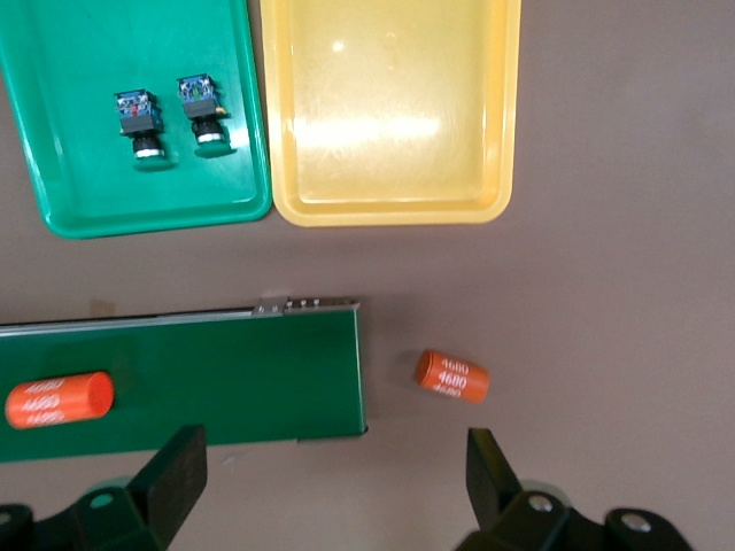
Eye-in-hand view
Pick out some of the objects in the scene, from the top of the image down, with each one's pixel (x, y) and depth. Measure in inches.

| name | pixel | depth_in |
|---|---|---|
| green plastic tray | [63, 62] | 18.5 |
| yellow plastic tray | [380, 111] | 19.6 |
| orange cylinder | [438, 372] | 20.9 |
| green plastic tray | [242, 375] | 19.2 |
| orange cylinder | [80, 397] | 17.9 |

